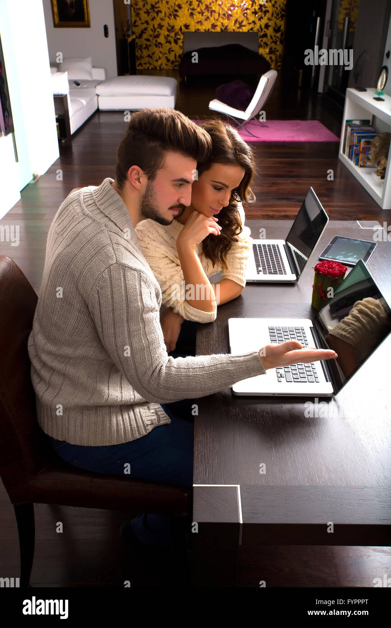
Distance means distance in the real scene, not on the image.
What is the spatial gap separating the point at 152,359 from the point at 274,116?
7195mm

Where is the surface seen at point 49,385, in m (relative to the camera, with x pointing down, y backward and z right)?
(0.17, -1.27, -0.36)

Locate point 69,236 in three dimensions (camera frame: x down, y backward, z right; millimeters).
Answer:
(-176, -1185, -286)

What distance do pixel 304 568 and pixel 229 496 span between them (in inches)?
32.8

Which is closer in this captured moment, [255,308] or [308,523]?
[308,523]

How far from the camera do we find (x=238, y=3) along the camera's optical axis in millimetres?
10594

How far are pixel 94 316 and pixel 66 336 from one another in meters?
0.11

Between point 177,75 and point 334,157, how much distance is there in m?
6.07

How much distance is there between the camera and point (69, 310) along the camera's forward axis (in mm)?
1185

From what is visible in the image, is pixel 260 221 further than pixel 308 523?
Yes

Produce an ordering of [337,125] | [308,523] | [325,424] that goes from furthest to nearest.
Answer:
[337,125] > [325,424] > [308,523]

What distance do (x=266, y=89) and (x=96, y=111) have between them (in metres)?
2.86

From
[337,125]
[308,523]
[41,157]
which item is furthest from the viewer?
[337,125]

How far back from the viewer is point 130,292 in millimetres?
1129

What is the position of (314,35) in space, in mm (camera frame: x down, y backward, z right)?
(-4963, -9297, 2133)

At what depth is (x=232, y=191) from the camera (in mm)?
1733

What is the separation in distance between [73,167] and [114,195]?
14.7ft

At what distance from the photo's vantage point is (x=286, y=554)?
5.52 feet

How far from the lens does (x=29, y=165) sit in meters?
5.01

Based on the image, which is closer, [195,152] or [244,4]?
[195,152]

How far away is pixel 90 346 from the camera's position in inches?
48.7

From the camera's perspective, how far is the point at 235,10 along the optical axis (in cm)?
1068

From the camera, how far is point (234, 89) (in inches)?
281
